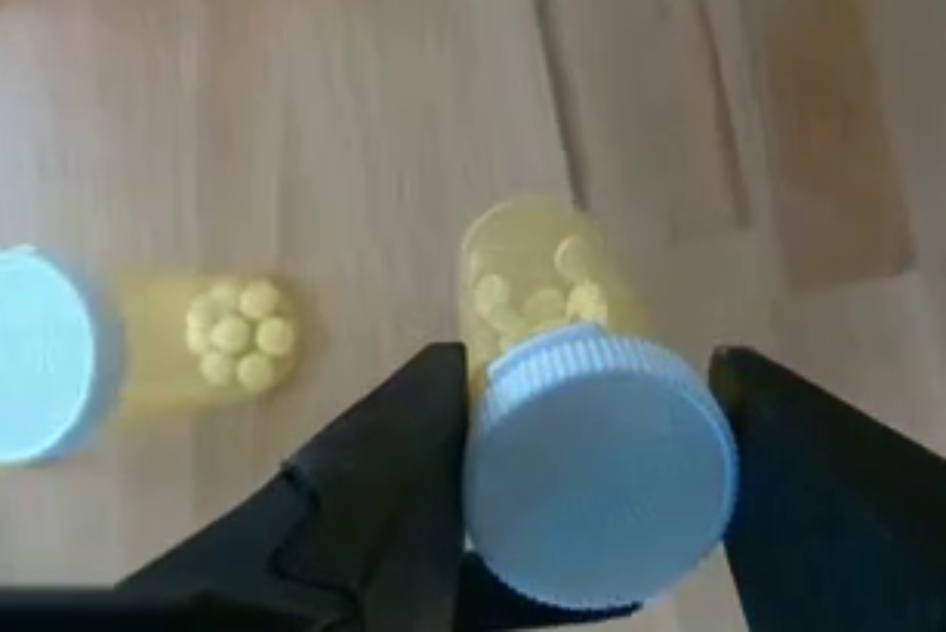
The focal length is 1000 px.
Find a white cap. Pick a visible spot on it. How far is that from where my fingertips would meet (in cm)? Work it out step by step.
Where the fingertips would meet: pixel (607, 395), depth ≈ 11.0 cm
White cap: pixel (602, 448), depth ≈ 8.9 cm
Ahead = object depth - fingertip depth = 8.9 - 11.0 = -2.1 cm
Right of the fingertips ≈ -0.2 cm
Down from the fingertips ≈ 0.1 cm
Distance = √(ahead² + right² + down²) = √((-2.1)² + (-0.2)² + 0.1²) = 2.1 cm
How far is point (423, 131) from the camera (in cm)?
17.6
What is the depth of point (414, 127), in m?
0.176
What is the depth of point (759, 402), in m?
0.090
